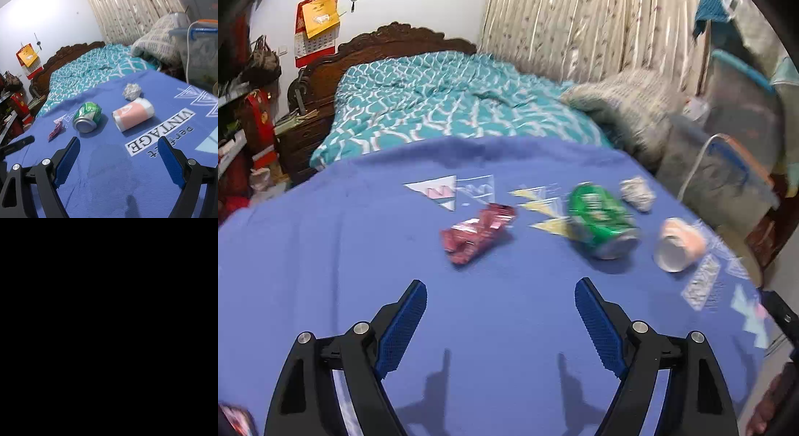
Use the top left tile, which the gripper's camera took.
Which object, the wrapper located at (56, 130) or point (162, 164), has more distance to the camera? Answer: the wrapper located at (56, 130)
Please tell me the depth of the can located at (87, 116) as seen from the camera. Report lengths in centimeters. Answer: 29.5 centimeters
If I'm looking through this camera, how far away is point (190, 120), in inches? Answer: 7.9 inches
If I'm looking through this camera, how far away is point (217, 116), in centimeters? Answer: 16.4 centimeters
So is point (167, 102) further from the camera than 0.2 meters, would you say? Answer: yes
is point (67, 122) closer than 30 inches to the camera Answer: yes
